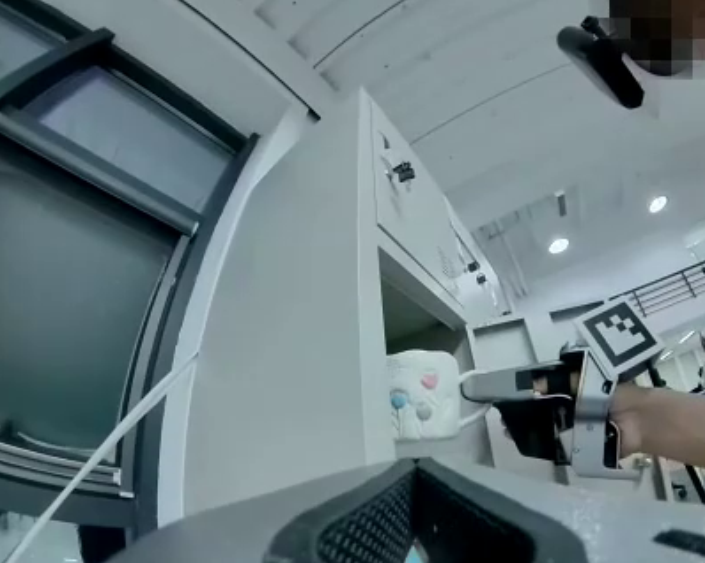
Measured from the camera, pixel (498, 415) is 33 cm away.
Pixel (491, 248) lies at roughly 458 cm from the camera.
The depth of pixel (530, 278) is 474 cm.
